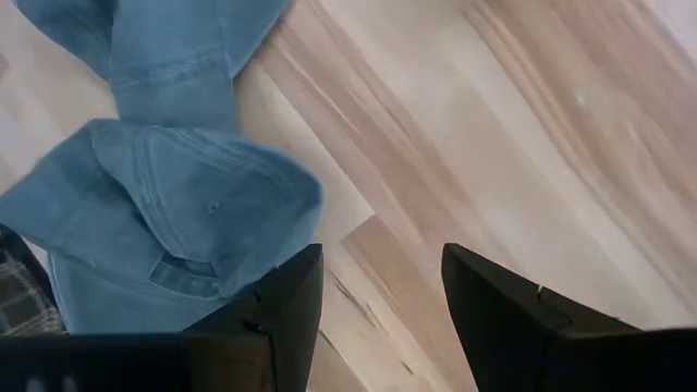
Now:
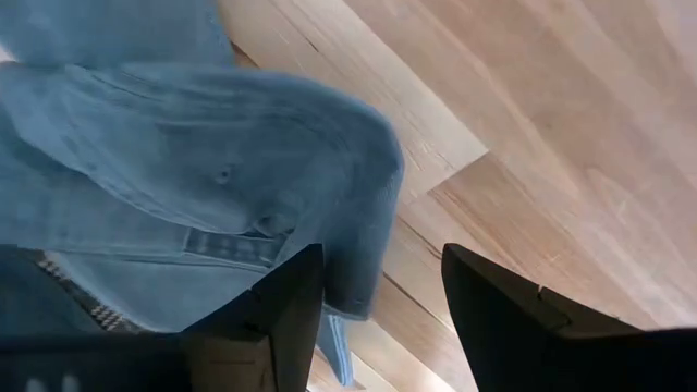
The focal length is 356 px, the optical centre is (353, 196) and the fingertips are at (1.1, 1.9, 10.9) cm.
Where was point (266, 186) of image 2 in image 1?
[232, 225]
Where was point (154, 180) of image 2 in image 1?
[173, 197]
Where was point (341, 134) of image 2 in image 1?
[292, 192]
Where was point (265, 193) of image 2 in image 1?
[230, 231]
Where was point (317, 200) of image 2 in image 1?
[263, 244]
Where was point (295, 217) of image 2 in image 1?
[242, 258]
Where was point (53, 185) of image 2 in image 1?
[82, 198]
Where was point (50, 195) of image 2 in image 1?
[76, 204]
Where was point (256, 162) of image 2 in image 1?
[233, 203]
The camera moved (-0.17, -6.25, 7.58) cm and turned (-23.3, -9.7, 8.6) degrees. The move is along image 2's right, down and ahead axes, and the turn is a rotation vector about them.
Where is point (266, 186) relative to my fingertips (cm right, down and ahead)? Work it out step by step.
Same point in image 1: (232, 225)
Lens distortion: small
Corrected for the turn = (232, 225) rotated by (23.3, 9.7, -8.6) degrees = (288, 92)
Shift in y = 92 - 186 = -94 px
Pixels from centre = 92 - 196 = -104 px
Depth = (focal length * move down - pixels from centre * move ahead) / shift = (356 * (-6.25) - (-104) * 7.58) / (-94) = (-2225 - (-788.32)) / (-94) = -1436.68 / (-94) = 15.3 cm
Right of the camera = (x - centre x) * depth / focal length = (266 - 353) * 15.3 / 356 = -3.7 cm
Down from the camera = (y - centre y) * depth / focal length = (186 - 196) * 15.3 / 356 = -0.4 cm
From the fingertips = (right, down, depth) - fingertips = (-3.7, -0.4, 15.3) - (1.1, 1.9, 10.9) = (-4.8, -2.3, 4.4) cm
Between the fingers? no
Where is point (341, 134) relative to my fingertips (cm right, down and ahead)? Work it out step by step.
Same point in image 1: (292, 192)
Lens distortion: small
Corrected for the turn = (292, 192) rotated by (23.3, 9.7, -8.6) degrees = (339, 45)
Shift in y = 45 - 134 = -89 px
Pixels from centre = 45 - 196 = -151 px
Depth = (focal length * move down - pixels from centre * move ahead) / shift = (356 * (-6.25) - (-151) * 7.58) / (-89) = (-2225 - (-1144.58)) / (-89) = -1080.42 / (-89) = 12.1 cm
Right of the camera = (x - centre x) * depth / focal length = (341 - 353) * 12.1 / 356 = -0.4 cm
Down from the camera = (y - centre y) * depth / focal length = (134 - 196) * 12.1 / 356 = -2.1 cm
From the fingertips = (right, down, depth) - fingertips = (-0.4, -2.1, 12.1) - (1.1, 1.9, 10.9) = (-1.5, -4.0, 1.2) cm
Between the fingers? no
